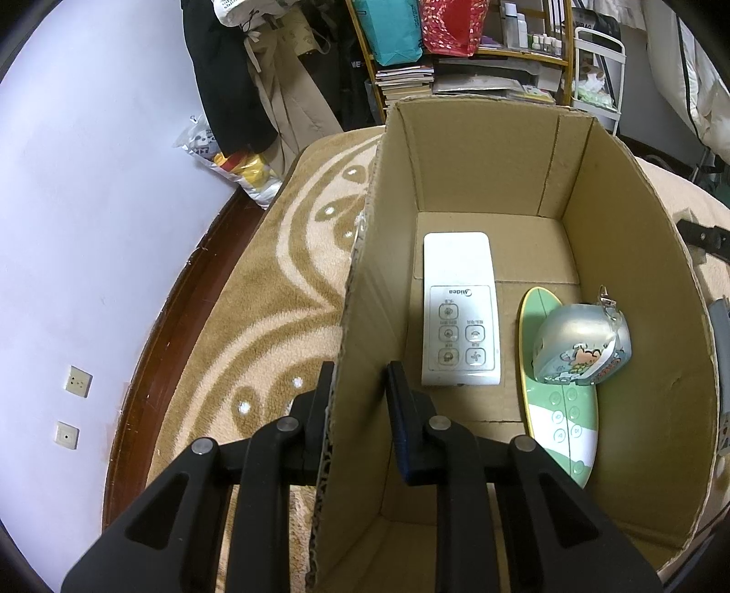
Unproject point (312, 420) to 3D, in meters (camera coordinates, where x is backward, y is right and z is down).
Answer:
(-0.079, -0.015, 0.037)

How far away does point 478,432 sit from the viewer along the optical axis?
0.143 m

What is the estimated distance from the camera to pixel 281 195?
360mm

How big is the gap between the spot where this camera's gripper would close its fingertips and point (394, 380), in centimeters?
3.4

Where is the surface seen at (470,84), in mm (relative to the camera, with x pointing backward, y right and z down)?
(-679, 364, -707)

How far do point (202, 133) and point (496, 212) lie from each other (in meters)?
0.941

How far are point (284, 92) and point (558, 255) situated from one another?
0.905 meters

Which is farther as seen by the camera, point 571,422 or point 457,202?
point 457,202

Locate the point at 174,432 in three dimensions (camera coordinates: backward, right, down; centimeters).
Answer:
(-20.9, -18.3, 13.2)

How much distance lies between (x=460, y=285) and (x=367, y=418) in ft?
0.362

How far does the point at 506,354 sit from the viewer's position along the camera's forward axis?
0.522 ft

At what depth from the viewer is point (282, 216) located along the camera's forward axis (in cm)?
32.6

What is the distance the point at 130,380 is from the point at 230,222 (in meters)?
0.749

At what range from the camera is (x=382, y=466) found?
0.126 meters

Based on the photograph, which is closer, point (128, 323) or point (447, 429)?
point (447, 429)

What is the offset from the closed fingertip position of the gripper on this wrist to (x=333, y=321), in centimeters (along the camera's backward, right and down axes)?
(-9.7, -2.2, -1.5)

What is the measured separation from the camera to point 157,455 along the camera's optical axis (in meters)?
0.197

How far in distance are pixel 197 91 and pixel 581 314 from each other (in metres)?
1.194

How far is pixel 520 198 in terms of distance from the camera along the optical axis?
0.617ft

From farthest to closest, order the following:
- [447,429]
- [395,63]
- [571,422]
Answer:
1. [395,63]
2. [571,422]
3. [447,429]

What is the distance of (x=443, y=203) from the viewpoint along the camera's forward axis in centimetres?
21.4

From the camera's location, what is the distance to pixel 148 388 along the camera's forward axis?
0.792 m

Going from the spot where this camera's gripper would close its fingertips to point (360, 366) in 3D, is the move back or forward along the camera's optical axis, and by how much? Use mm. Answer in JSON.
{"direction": "back", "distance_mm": 37}

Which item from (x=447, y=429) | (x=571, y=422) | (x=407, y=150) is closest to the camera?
(x=447, y=429)

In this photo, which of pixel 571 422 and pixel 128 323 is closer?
pixel 571 422

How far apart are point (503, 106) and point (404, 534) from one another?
26.2cm

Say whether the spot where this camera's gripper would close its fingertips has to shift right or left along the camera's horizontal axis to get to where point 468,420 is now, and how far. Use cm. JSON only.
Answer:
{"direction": "right", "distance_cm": 6.4}
